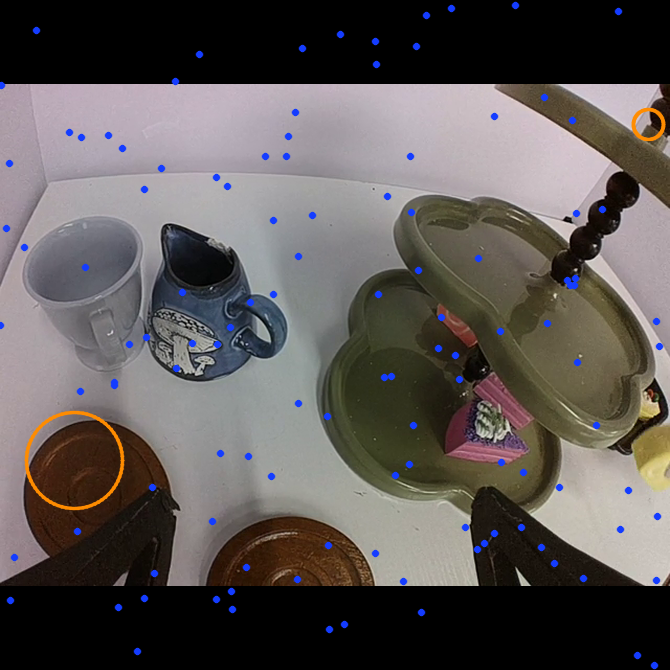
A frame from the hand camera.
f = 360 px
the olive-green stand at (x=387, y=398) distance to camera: 29.7 cm
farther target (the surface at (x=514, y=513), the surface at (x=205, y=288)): the surface at (x=205, y=288)
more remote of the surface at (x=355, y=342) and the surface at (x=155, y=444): the surface at (x=355, y=342)
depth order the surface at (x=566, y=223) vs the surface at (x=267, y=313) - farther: the surface at (x=566, y=223)
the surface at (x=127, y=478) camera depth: 20.0 cm
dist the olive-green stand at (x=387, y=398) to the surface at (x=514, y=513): 22.4 cm
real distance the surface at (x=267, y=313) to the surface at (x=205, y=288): 4.3 cm
